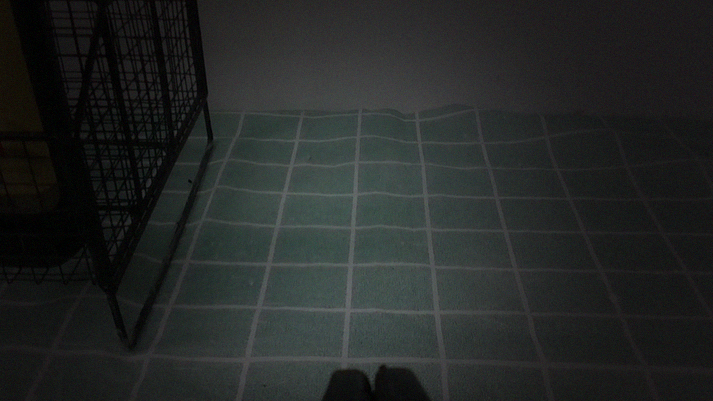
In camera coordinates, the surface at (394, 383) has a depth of 11 cm.
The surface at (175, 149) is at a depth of 45 cm.
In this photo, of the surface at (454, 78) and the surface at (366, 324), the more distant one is the surface at (454, 78).
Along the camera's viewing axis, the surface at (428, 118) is 59 cm out.
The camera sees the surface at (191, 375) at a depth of 34 cm.
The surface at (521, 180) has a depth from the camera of 51 cm.
